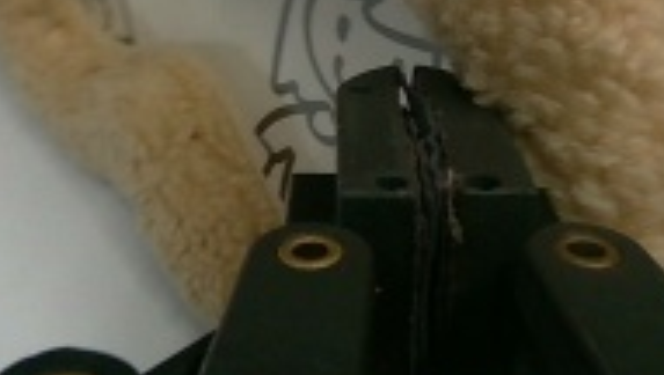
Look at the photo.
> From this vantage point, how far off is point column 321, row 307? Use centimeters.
6.8 centimeters
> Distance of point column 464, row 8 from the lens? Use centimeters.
9.1 centimeters
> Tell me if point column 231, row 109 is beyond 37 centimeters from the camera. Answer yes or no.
no
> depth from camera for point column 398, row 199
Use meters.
0.081 meters
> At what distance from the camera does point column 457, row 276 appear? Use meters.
0.081 meters
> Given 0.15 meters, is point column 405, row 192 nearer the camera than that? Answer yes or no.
yes
